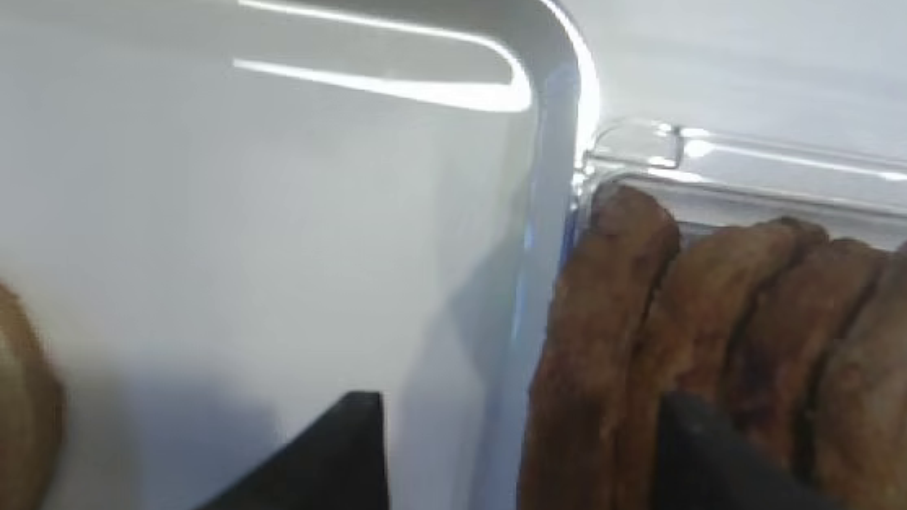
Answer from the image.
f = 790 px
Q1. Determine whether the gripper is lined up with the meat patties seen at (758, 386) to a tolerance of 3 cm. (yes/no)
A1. no

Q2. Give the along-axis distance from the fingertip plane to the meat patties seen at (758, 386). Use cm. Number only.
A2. 3.8

